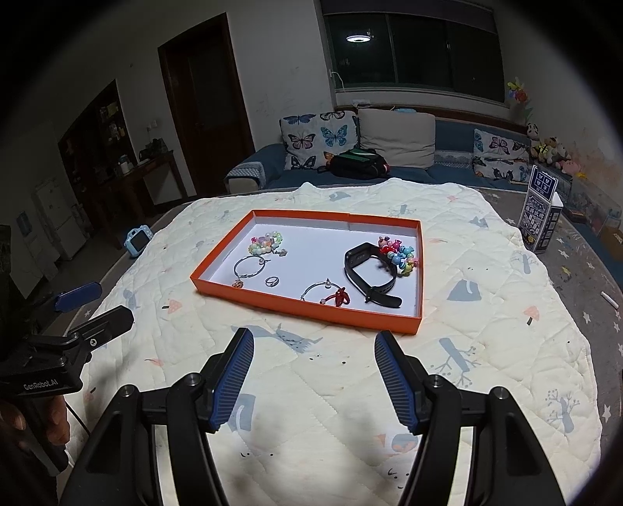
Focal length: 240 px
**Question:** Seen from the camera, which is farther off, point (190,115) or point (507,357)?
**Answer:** Of point (190,115) and point (507,357), the more distant from the viewpoint is point (190,115).

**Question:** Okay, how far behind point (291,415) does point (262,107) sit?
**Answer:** Point (262,107) sits deeper in the scene than point (291,415), by 1.573 m.

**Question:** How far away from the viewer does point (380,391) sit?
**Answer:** The picture puts point (380,391) at a depth of 0.188 m.

